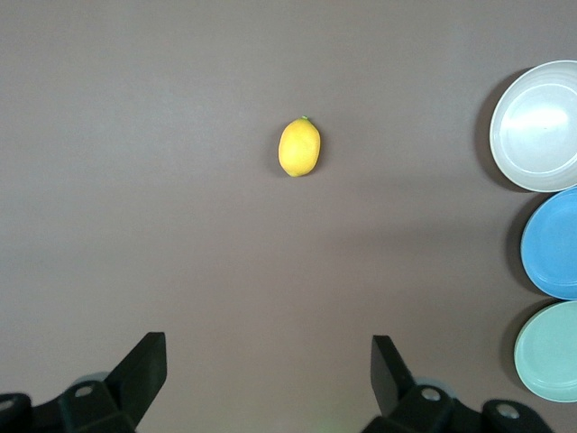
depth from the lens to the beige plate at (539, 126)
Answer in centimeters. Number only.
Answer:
54.9
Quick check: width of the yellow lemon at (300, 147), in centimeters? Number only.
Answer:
6.4
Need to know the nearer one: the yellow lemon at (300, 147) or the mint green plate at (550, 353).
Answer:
yellow lemon
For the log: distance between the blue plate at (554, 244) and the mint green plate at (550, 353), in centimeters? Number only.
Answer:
20.0
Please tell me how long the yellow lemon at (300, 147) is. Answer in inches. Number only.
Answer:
3.7
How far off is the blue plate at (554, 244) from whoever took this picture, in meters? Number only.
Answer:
0.585
